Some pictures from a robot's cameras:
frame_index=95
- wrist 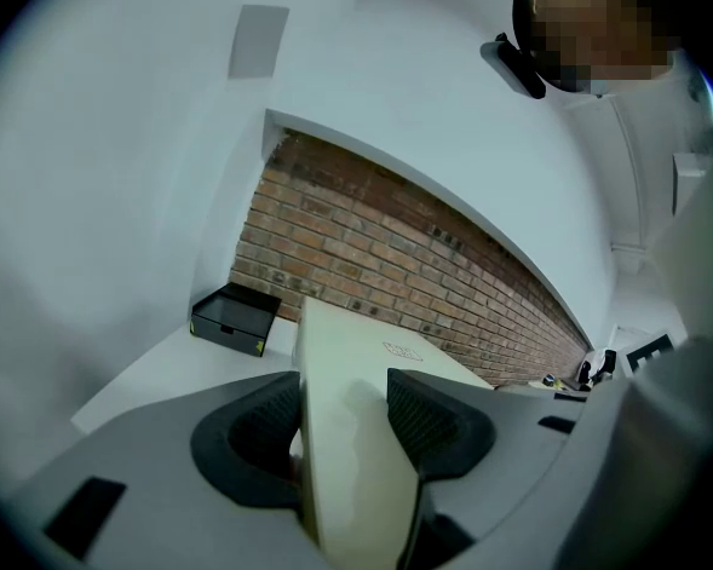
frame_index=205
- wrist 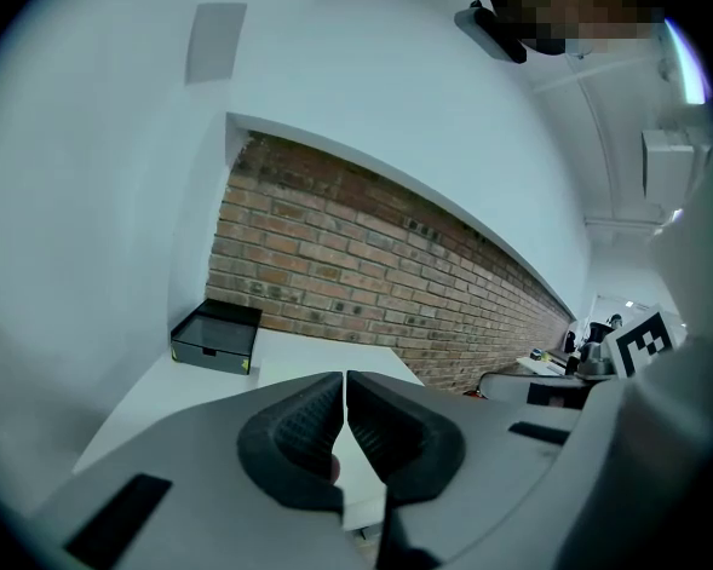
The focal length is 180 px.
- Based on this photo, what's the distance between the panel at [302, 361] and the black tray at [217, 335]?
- 12 inches
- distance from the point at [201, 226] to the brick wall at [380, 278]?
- 32 inches
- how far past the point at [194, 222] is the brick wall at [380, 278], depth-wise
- 17 inches
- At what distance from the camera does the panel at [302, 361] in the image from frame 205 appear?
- 25 inches
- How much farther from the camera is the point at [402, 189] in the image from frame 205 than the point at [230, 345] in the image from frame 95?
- 15 inches
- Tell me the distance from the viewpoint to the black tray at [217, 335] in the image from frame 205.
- 19 inches
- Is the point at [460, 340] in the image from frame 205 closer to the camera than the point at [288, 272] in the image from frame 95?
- no
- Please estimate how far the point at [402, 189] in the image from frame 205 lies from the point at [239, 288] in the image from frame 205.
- 35 inches
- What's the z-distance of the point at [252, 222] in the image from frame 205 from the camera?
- 26 inches
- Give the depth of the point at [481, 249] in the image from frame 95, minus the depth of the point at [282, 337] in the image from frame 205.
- 9 inches
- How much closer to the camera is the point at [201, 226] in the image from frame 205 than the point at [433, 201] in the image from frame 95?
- 13 inches
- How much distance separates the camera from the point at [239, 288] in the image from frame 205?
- 27 inches
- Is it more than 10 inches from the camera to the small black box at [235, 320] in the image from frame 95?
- yes
